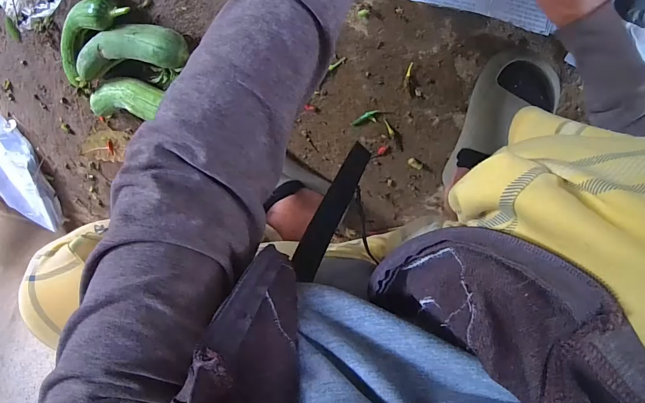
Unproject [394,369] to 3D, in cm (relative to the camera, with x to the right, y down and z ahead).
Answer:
(3.3, 8.6, 17.9)

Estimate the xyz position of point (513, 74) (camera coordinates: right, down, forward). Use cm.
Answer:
(21.6, -14.1, 38.1)

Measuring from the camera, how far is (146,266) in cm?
19.2

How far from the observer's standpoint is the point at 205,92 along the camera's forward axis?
0.217m

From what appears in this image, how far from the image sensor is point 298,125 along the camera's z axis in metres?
0.545

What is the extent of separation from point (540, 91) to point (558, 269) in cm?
36.0

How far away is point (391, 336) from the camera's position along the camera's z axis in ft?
0.605

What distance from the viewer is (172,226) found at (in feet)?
0.671

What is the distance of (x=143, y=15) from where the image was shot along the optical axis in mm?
457

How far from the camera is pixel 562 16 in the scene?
235 mm

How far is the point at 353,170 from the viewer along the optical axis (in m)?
0.396

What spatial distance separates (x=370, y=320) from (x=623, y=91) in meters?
0.261

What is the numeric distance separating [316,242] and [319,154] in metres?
0.271

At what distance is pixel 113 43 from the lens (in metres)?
0.449

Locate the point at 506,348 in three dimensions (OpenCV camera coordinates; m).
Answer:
(0.059, 0.052, 0.112)
